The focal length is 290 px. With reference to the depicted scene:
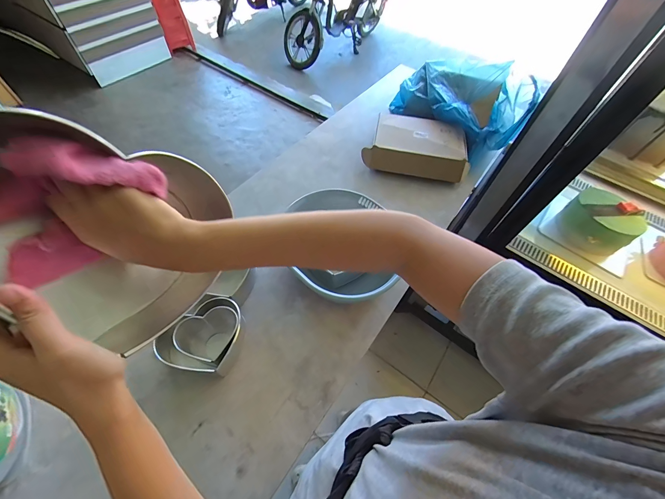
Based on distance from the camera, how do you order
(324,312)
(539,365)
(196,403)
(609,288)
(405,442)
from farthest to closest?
1. (609,288)
2. (324,312)
3. (196,403)
4. (405,442)
5. (539,365)

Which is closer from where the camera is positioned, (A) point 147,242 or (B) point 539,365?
(B) point 539,365

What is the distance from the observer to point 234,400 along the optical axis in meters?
0.598

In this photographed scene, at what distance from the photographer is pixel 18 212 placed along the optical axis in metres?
0.242

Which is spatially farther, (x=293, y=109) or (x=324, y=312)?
(x=293, y=109)

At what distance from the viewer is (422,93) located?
41.39 inches

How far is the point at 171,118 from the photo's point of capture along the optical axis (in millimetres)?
2149

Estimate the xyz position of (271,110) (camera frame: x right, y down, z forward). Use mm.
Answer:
(-467, -1071, 2267)

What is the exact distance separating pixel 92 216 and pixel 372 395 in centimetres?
128.1

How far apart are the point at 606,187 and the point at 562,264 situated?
53.1cm

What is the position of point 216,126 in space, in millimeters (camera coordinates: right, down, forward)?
(-821, -873, 2078)

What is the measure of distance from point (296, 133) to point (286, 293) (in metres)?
1.642

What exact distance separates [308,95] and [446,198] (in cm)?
192.2

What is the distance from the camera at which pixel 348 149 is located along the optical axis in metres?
1.032

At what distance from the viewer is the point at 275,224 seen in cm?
26.7

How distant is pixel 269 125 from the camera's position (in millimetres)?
2172

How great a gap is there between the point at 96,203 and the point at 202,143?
1.975 metres

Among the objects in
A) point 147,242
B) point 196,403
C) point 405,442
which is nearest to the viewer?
point 147,242

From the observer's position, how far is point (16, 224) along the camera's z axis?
0.242 meters

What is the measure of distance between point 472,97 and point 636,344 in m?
1.162

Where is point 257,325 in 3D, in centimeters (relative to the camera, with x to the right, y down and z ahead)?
(-17.3, 17.6, 67.8)

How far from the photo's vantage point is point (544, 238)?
986mm

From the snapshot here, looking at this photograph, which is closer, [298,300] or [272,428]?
[272,428]
